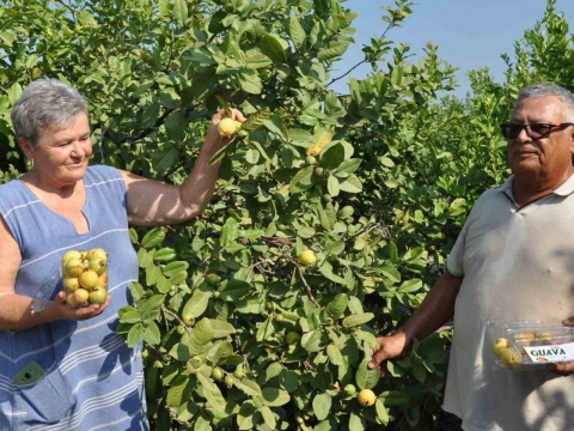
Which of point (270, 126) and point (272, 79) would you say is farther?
point (272, 79)

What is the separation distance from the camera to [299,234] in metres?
2.71

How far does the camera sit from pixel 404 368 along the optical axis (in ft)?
8.97

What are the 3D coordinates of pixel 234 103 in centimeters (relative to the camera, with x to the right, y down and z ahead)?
(-17, -37, 259)

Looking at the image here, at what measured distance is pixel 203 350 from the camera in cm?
219

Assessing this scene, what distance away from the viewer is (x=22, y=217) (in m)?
2.01

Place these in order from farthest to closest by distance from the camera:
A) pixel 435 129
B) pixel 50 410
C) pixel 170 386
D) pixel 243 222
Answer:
pixel 435 129, pixel 243 222, pixel 170 386, pixel 50 410

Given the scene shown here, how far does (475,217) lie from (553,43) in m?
1.90

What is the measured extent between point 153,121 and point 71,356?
107 centimetres

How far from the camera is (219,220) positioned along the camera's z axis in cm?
307

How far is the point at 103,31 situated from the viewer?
4.10m

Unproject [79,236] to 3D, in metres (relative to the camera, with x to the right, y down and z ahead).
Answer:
(-0.56, 0.06, 2.08)

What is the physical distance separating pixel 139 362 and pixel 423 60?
1899mm

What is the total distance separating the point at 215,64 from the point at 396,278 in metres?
0.96

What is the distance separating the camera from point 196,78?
2.48 meters

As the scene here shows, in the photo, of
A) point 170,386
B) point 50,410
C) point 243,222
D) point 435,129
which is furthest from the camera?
point 435,129

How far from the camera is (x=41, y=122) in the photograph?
79.6 inches

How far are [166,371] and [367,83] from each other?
1.26 meters

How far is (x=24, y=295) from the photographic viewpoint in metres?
2.01

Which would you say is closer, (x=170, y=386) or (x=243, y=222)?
(x=170, y=386)

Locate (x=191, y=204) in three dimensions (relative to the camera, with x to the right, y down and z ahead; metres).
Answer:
(-0.29, -0.03, 2.39)

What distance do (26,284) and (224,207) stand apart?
1.16 metres

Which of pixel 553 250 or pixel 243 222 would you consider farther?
pixel 243 222
